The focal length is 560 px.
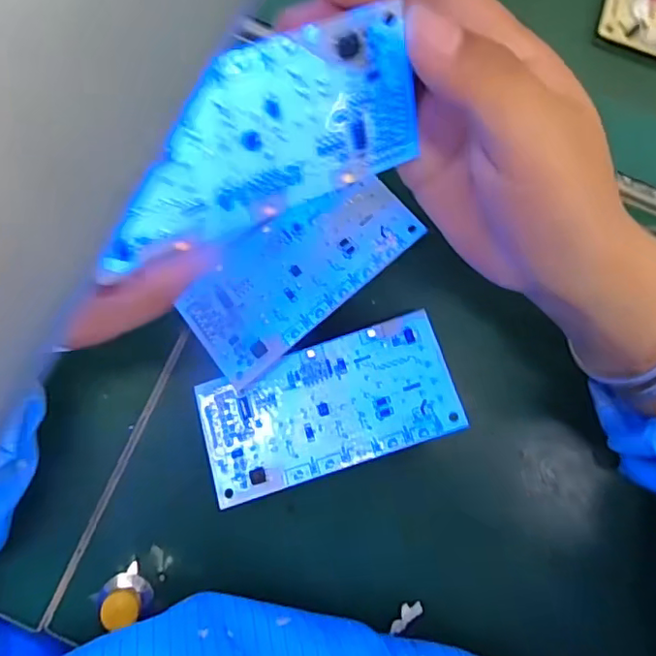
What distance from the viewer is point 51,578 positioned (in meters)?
0.276

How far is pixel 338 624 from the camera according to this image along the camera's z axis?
246 mm

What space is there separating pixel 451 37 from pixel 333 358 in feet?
0.531

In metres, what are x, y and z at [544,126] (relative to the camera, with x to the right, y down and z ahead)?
(0.057, -0.053, 0.138)

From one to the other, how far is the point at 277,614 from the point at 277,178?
0.173 m

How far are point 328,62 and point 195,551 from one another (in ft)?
0.743

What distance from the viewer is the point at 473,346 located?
0.303 m

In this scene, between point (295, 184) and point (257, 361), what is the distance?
106mm

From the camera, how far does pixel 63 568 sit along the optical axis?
0.908 feet

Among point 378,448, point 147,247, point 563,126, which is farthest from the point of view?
point 378,448

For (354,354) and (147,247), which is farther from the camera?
(354,354)

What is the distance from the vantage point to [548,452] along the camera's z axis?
0.299 metres

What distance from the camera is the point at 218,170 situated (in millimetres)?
167

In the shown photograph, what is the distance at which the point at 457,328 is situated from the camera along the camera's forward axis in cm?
30.5

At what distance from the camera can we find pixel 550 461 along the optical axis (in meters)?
0.299

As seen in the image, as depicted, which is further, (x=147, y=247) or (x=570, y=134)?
(x=147, y=247)

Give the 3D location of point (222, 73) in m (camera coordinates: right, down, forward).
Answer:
(-0.030, -0.072, 0.148)

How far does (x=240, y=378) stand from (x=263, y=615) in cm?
9.3

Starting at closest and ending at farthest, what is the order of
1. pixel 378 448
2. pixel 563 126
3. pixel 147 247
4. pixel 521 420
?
pixel 563 126, pixel 147 247, pixel 378 448, pixel 521 420

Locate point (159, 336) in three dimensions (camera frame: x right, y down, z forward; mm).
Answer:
(-84, 2, 283)

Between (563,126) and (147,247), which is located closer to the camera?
(563,126)

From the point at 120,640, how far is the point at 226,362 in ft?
0.353

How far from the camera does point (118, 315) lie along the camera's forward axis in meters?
0.184
